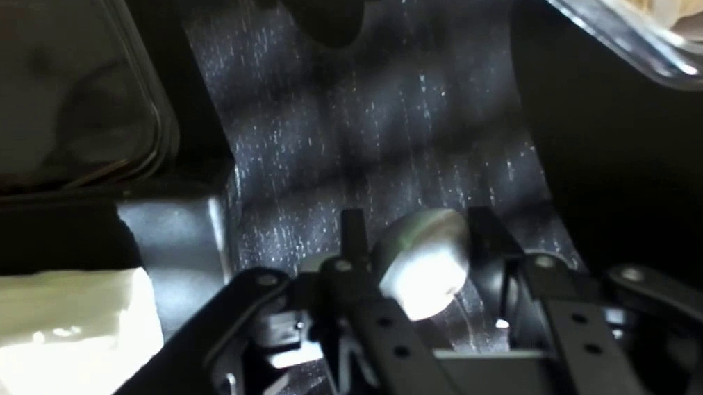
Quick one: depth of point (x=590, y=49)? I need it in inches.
Around 8.3 inches.
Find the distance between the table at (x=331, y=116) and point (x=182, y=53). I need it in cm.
Around 6.3 centimetres.
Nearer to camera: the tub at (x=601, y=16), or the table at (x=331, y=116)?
The tub.
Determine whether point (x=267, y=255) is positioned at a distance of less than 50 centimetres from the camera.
Yes.
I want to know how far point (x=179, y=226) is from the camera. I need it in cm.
Around 16.6 centimetres.
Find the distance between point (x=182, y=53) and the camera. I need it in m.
Around 0.192 metres.
